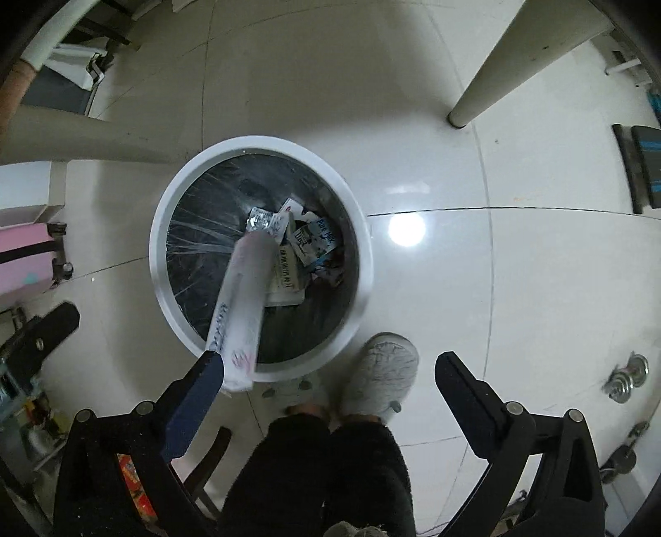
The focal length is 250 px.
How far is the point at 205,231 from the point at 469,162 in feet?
1.526

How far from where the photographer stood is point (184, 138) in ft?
1.486

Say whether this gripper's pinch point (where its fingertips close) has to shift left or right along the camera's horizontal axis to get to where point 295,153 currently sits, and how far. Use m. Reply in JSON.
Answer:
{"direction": "left", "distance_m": 0.029}

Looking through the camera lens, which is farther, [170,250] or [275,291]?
[275,291]

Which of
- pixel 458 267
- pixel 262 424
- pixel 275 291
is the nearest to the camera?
pixel 275 291

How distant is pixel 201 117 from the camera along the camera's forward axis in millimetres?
439

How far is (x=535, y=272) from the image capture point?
0.413 m

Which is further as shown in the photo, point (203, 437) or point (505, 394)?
point (203, 437)

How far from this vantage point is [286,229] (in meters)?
0.358

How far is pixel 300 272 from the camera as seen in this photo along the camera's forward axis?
1.178 ft

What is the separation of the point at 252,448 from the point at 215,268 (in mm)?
573

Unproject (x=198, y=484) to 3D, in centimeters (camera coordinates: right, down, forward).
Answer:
(-31.7, 48.8, 41.0)

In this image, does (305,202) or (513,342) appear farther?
(513,342)

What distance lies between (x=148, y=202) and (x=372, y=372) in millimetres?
640

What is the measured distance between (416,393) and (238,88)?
0.782 metres

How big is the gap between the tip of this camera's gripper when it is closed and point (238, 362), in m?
0.126

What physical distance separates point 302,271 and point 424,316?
258 mm

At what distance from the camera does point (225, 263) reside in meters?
0.353

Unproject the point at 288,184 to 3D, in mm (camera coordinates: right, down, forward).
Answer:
(-53, -128, 312)

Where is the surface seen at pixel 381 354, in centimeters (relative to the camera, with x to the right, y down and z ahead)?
(9.4, 13.1, 44.5)

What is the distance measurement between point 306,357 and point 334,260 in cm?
17.0

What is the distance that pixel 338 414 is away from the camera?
0.495m

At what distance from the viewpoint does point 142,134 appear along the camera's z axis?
462 mm

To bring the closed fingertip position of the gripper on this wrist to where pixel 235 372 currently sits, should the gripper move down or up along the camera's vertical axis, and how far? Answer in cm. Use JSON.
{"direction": "down", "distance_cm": 4.5}

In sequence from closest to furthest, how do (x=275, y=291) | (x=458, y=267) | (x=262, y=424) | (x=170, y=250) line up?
(x=170, y=250) < (x=275, y=291) < (x=458, y=267) < (x=262, y=424)

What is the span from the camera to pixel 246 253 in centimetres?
29.8

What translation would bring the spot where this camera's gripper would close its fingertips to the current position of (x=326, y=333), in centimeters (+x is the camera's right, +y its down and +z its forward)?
(-0.5, 1.7, 13.5)
